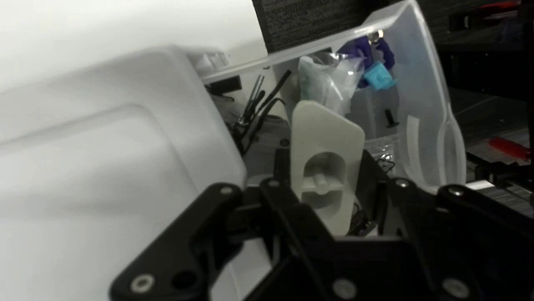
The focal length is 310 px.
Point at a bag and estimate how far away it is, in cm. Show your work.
Location: (332, 83)
Opposite edges: (298, 67), (355, 88)
Span in pixels = sqrt((355 - 298)**2 + (88 - 67)**2) = 61 px
True span ~ 3.4 cm
Depth = focal length * true span / span in pixels = 310 * 3.4 / 61 = 17.3 cm
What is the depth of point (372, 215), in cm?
14.3
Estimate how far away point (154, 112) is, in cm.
12.6
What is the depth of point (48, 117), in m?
0.13
